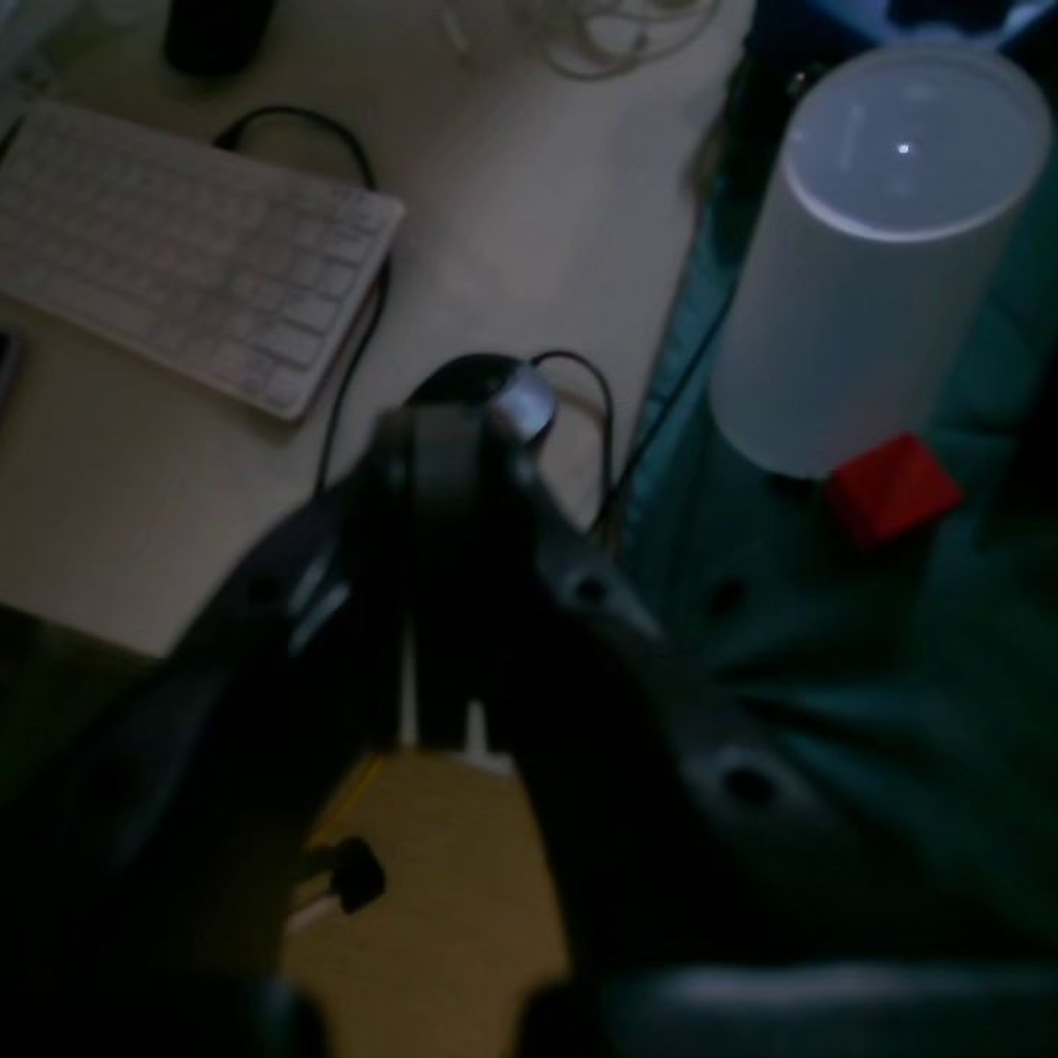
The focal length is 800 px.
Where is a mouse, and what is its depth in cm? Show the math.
Pixel: (497, 379)
Edges: (436, 371), (555, 413)
Apparent span = √((555 - 436)² + (413 - 371)²) = 126 px
Actual span ≈ 5.3 cm
Distance from the camera = focal length · actual span / apparent span = 800 · 5.3 / 126 = 33.7 cm
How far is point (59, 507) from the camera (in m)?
0.40
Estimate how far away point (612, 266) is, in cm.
35.4
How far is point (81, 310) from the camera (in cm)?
43.2
